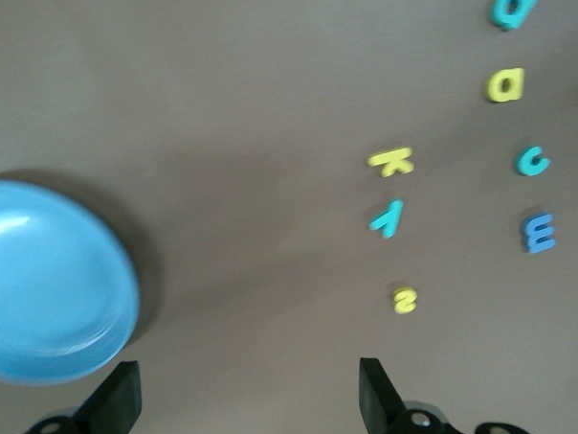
| jaw tips to the yellow letter seen at (504, 87) forward along the approach axis (inches) | 6.0 |
| left/right shift for the blue plate seen at (52, 284) (inches; count right as positive) | -7.7 |
| fingers to the blue plate seen at (52, 284) forward along the approach axis (inches) | 6.9 |
| the yellow letter seen at (504, 87) in-plane TCP correction (inches; count right and down as positive) | 7.8, -6.4 |
